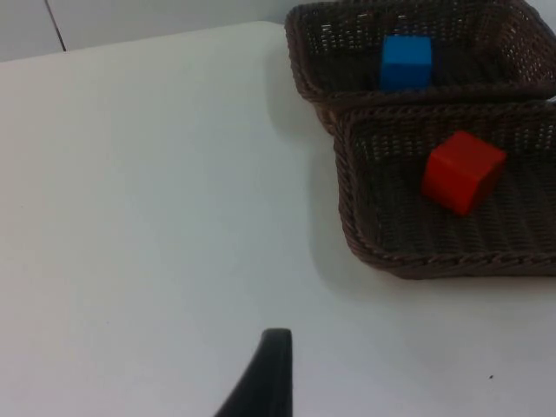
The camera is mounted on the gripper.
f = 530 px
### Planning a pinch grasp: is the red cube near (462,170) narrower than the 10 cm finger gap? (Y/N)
Y.

